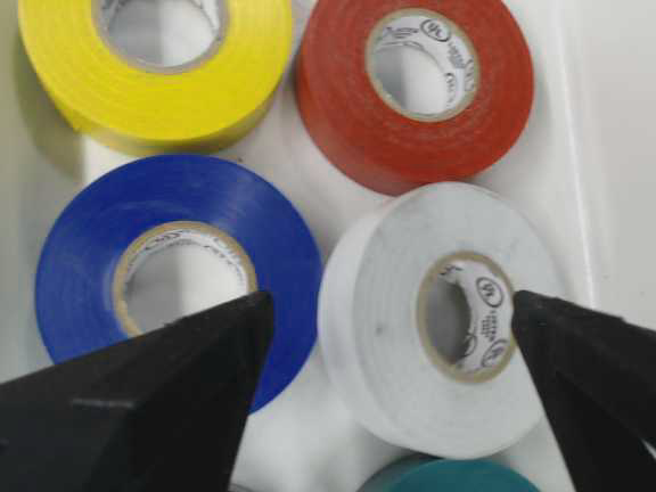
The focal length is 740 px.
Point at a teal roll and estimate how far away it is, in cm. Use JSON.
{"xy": [418, 489], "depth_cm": 20.6}
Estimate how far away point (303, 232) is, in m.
0.205
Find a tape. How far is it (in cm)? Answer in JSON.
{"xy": [391, 148], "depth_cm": 21.6}
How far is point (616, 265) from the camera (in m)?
0.250
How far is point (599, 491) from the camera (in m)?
0.077
